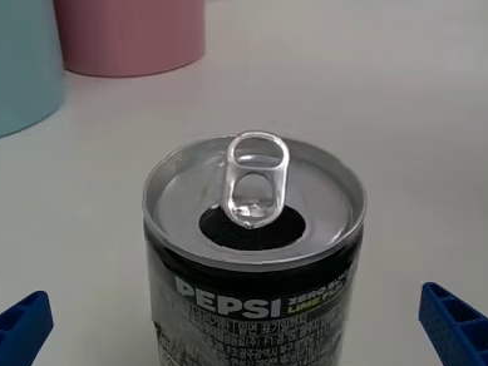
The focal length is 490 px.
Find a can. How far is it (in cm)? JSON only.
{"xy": [251, 270], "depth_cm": 9.7}
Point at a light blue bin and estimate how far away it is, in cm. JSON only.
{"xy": [0, 55], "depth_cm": 33.4}
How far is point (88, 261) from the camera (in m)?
0.248
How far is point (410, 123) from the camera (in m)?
0.373
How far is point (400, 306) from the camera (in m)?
0.217
